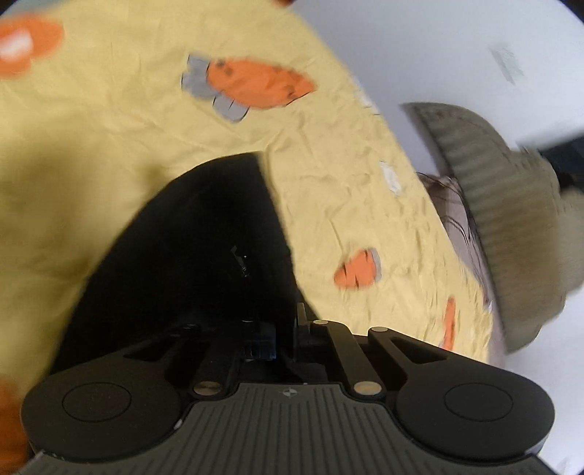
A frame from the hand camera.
(1) Check whether the distance from the camera to the pants at column 197, row 249 is below 75 millimetres. (yes/no)
Solution: No
(2) If you measured straight from the sheet at column 347, row 190 to the pants at column 197, row 249 with a ruler, what would you get?
Solution: Just about 227 millimetres.
(3) I want to know how far the sheet at column 347, row 190 is from the camera.
Solution: 332 millimetres from the camera.
(4) What's the length of the vector from the spot at pixel column 413, row 188 to the spot at pixel column 76, row 94?
Solution: Roughly 579 millimetres in a straight line.
(5) I'm trying to figure out if the spot at pixel column 221, row 113 or the spot at pixel column 182, row 281 is closer to the camera. Which?
Solution: The closer one is the spot at pixel column 182, row 281.
(6) the depth at the spot at pixel column 76, row 94?
Solution: I'd estimate 125 millimetres.
